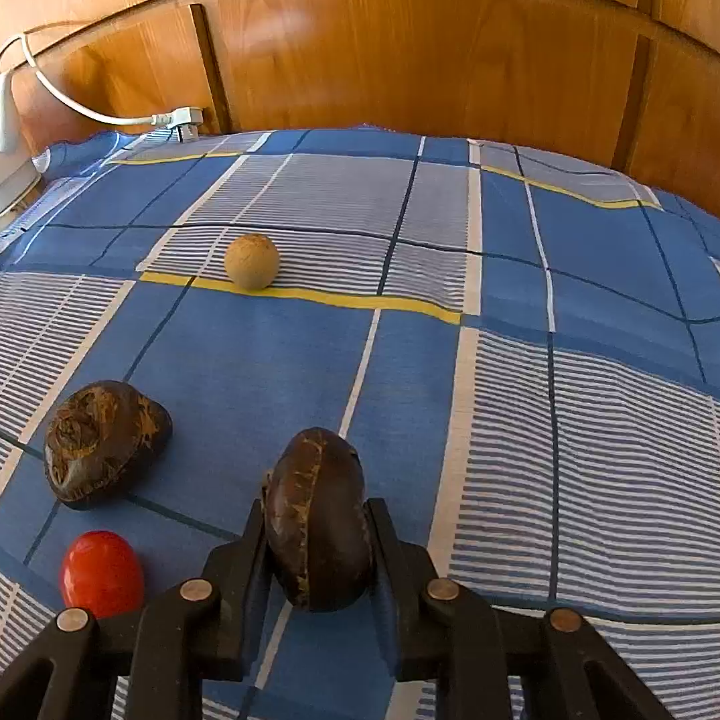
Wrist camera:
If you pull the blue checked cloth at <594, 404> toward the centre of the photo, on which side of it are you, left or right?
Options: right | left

left

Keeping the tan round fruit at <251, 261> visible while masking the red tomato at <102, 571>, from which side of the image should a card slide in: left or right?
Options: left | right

left

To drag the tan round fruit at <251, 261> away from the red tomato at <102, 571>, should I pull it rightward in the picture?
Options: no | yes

yes

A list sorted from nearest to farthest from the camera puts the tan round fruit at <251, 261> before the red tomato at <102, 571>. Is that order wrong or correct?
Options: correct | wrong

wrong

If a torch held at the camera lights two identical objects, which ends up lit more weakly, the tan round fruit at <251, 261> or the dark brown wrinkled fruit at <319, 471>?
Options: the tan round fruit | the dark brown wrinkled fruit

the tan round fruit

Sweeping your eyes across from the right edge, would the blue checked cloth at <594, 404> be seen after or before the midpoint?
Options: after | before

before

